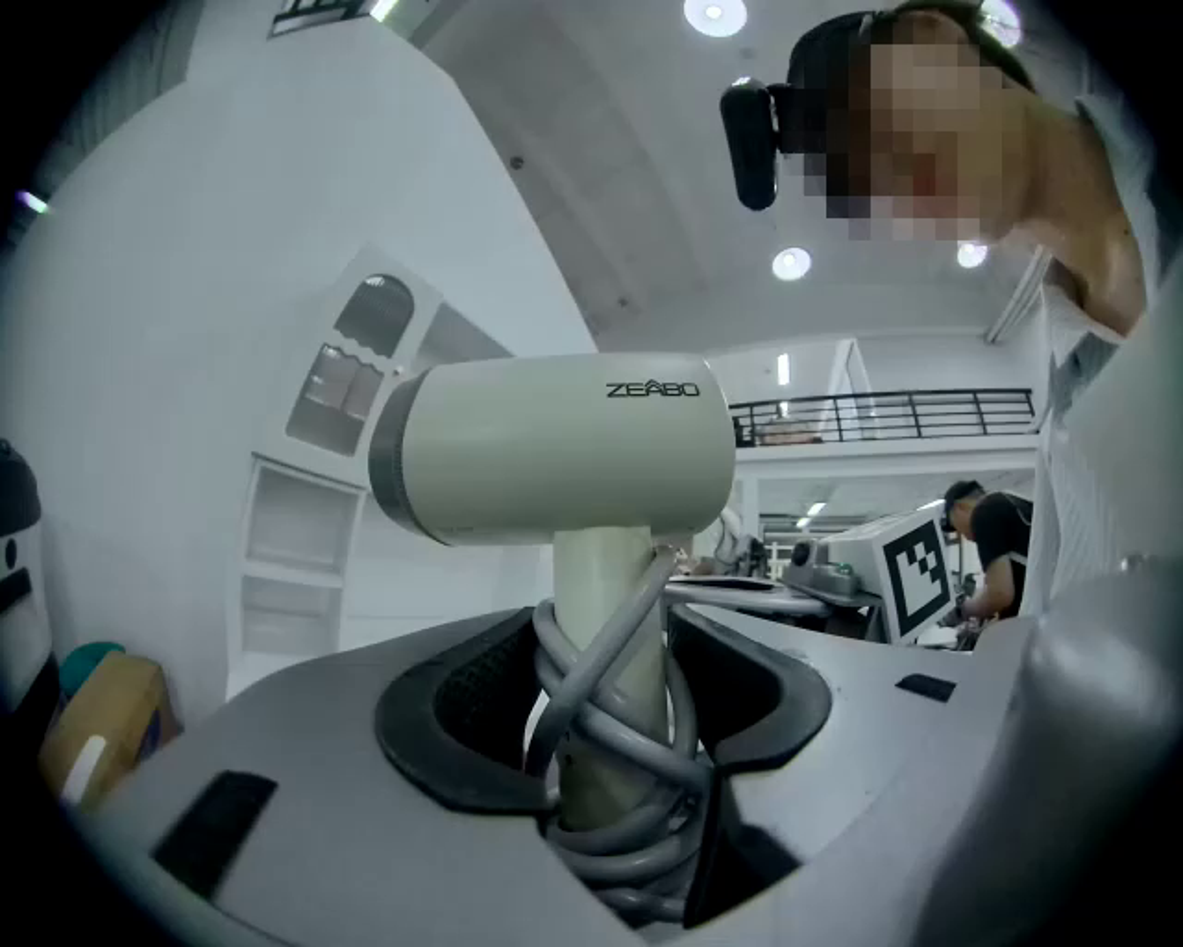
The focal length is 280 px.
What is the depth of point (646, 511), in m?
0.08
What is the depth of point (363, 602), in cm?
74.3
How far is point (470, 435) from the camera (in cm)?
7.6
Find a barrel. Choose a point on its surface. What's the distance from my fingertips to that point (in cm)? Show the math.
Where the fingertips would meet: at (615, 601), depth ≈ 11.0 cm
Barrel: at (557, 442), depth ≈ 7.6 cm
Ahead = object depth − fingertip depth = 7.6 − 11.0 = -3.4 cm
Right of the fingertips ≈ -1.9 cm
Down from the fingertips ≈ -6.2 cm
Distance = √(ahead² + right² + down²) = √((-3.4)² + (-1.9)² + (-6.2)²) = 7.3 cm
